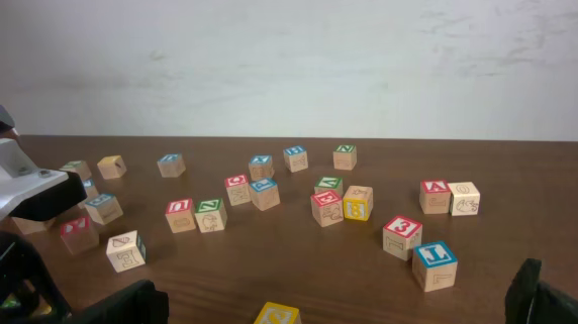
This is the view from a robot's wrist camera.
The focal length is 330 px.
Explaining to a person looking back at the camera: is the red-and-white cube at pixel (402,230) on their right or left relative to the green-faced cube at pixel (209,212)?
Left
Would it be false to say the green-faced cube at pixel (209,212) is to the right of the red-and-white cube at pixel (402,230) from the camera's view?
Yes
